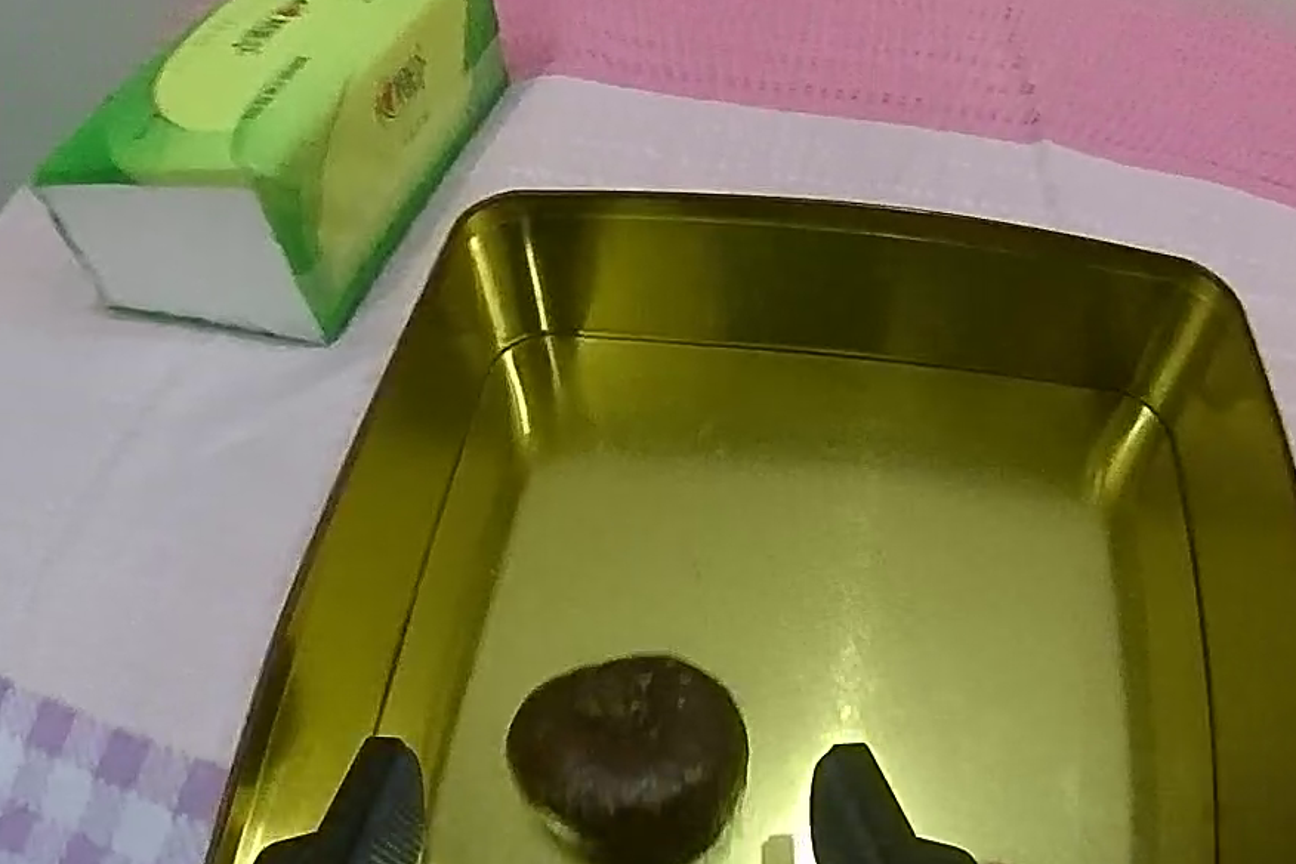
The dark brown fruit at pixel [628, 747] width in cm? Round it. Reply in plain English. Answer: 4 cm, roughly.
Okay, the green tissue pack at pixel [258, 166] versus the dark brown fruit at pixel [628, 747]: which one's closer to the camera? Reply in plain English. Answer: The dark brown fruit is in front.
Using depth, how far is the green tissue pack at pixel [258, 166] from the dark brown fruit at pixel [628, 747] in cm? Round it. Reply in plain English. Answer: About 16 cm apart.
